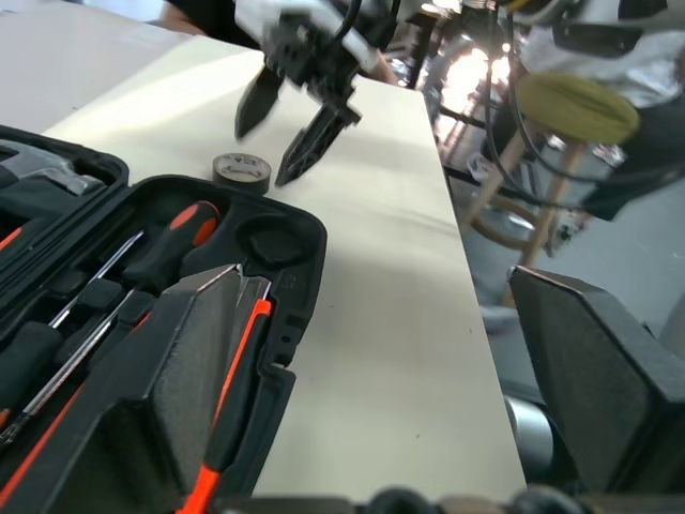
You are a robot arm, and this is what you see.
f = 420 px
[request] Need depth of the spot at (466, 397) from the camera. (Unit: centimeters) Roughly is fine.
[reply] 24 centimeters.
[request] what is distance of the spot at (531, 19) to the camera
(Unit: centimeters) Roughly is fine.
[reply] 31 centimeters.
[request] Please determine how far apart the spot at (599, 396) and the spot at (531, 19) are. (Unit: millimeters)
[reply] 324 millimeters.
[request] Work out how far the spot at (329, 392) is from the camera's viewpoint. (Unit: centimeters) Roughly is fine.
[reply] 22 centimeters.
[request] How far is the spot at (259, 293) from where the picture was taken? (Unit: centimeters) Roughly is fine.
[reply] 24 centimeters.
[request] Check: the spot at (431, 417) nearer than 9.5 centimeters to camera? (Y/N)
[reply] N.
